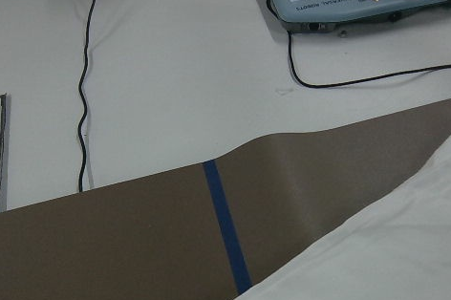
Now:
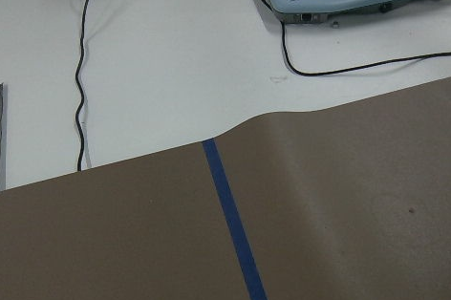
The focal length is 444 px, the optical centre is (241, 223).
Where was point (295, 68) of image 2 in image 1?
[301, 79]
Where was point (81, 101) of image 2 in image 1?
[84, 113]
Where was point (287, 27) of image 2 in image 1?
[293, 36]
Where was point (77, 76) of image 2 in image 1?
[81, 87]
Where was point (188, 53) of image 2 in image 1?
[193, 63]
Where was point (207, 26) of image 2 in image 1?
[213, 35]
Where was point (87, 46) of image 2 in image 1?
[91, 55]
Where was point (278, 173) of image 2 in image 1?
[280, 198]
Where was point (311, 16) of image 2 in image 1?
[319, 26]
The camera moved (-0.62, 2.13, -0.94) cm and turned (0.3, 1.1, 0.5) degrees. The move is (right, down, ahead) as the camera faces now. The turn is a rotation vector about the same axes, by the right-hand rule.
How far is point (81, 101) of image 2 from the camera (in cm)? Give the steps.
Match in image 1: (84, 113)
Lens distortion: small
Without the rotation = (84, 113) rotated by (-0.3, -1.1, -0.5) degrees = (74, 116)
Shift in y = 116 - 101 = 15 px
Pixels from centre = 116 - 223 = -107 px
Depth = (focal length * move down - pixels from centre * move ahead) / shift = (444 * 2.13 - (-107) * (-0.94)) / 15 = (945.72 - 100.58) / 15 = 845.14 / 15 = 56.3 cm
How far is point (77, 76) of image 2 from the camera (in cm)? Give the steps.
Match in image 1: (81, 87)
Lens distortion: small
Without the rotation = (81, 87) rotated by (-0.3, -1.1, -0.5) degrees = (70, 90)
Shift in y = 90 - 76 = 14 px
Pixels from centre = 90 - 223 = -133 px
Depth = (focal length * move down - pixels from centre * move ahead) / shift = (444 * 2.13 - (-133) * (-0.94)) / 14 = (945.72 - 125.02) / 14 = 820.7 / 14 = 58.6 cm
